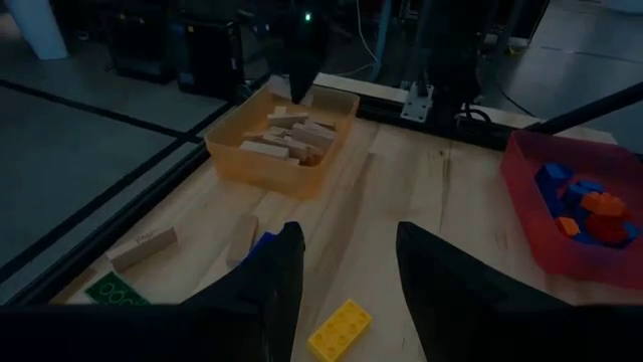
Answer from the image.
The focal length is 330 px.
Query: If the picture were gradually cropped from its right side, which of the small yellow plastic brick at (338, 333) or the green block at (111, 292) would survive longer?
Result: the green block
Query: Rotate the picture 90 degrees clockwise. Does the green block at (111, 292) end up below or above the small yellow plastic brick at (338, 333)?
Result: above
